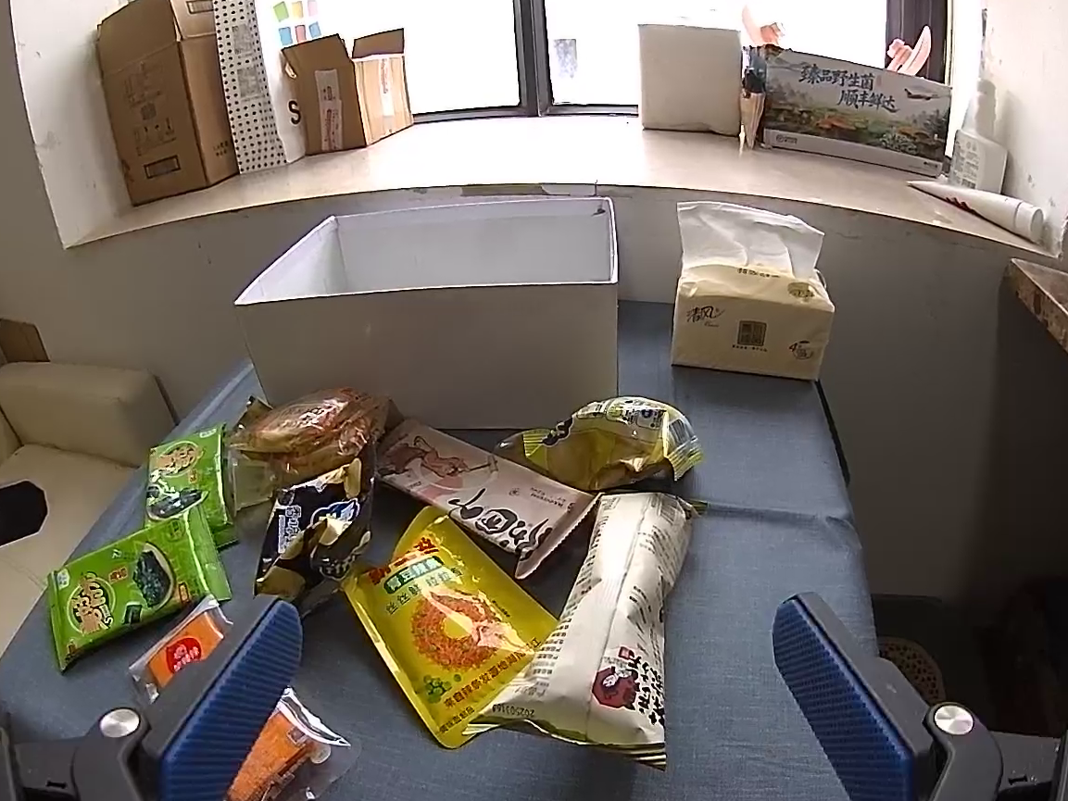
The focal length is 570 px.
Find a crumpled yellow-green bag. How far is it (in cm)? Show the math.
Position in the image: (617, 436)
Edge pixels: (496, 452), (697, 439)
Size in the image = √((697 - 496)² + (452 - 439)²) = 201 px
True size ≈ 12.6 cm
Depth = focal length × true size / size in the image = 570 × 12.6 / 201 = 35.7 cm
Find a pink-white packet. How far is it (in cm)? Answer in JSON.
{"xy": [492, 496], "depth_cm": 34.4}
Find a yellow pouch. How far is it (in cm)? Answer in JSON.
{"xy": [450, 621], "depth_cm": 28.7}
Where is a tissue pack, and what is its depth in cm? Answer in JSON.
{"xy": [751, 316], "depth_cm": 43.7}
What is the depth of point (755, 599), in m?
0.301
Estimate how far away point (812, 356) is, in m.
0.441
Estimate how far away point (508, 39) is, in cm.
90.6
